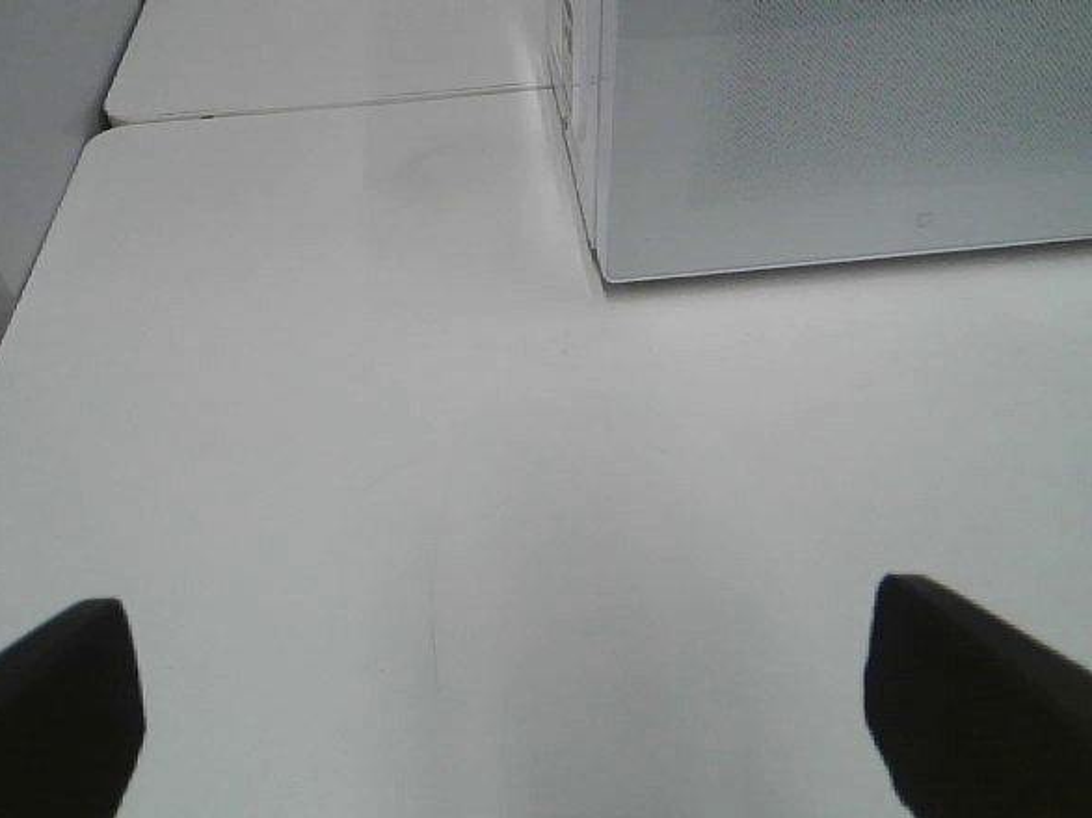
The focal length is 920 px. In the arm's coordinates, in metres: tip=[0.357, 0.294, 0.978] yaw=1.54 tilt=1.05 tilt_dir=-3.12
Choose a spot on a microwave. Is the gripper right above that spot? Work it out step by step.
Microwave: at (832, 131)
Spot straight below the gripper: below the picture
Error right in the picture: about 0.161 m
Error up in the picture: about 0.352 m
Picture right, in the arm's axes = (cos(yaw), sin(yaw)) = (cos(1.54), sin(1.54)) = (0.031, 1.000)
Picture up, in the arm's axes = (-sin(yaw), cos(yaw)) = (-1.000, 0.031)
Move = error right * picture right + error up * picture up = 0.161 * (0.031, 1.000) + 0.352 * (-1.000, 0.031) = (-0.347, 0.172) m
Goal = tip + move = (0.357, 0.294) + (-0.347, 0.172) = (0.010, 0.466) m
Length of the move = sqrt((-0.347)^2 + 0.172^2) = 0.387 m
Lined up (within 0.02 m)? 0.387 >= 0.02, so no
